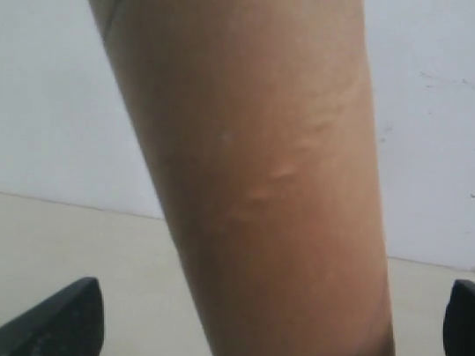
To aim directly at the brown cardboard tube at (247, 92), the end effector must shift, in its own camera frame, up.
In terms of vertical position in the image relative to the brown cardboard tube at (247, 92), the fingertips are further down.
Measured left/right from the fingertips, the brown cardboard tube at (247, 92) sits 0.5 cm to the left.
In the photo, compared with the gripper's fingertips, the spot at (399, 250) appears higher.
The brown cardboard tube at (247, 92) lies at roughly 7.0 cm from the camera.
